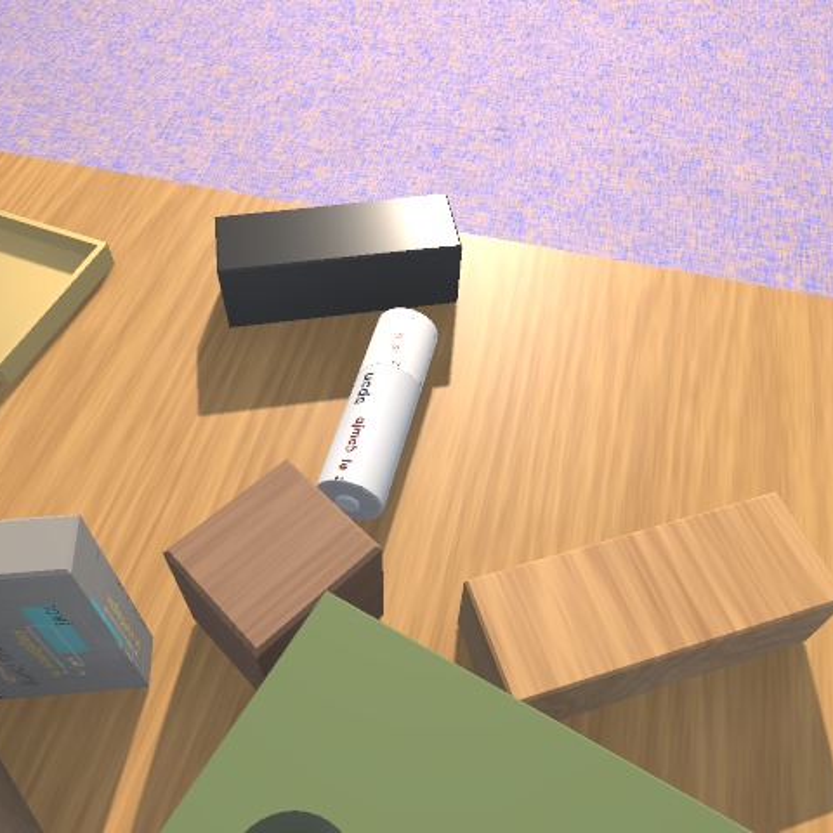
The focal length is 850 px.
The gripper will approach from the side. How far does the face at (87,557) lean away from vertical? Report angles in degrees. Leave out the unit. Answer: 0
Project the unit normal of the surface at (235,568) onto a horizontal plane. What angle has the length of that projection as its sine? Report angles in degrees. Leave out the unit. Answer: 0
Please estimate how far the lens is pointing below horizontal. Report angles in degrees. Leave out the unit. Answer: 54
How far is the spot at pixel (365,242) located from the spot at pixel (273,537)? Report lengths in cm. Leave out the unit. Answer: 12.3
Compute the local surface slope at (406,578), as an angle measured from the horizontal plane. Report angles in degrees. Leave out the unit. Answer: 0
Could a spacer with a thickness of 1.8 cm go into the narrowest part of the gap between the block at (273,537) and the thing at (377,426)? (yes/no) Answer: no
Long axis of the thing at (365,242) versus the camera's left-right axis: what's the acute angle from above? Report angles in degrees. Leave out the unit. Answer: 10
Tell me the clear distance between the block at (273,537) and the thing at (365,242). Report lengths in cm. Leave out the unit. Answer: 8.6
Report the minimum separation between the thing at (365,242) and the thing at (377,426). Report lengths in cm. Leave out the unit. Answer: 1.5
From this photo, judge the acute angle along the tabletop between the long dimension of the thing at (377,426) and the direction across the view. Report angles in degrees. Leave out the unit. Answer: 76
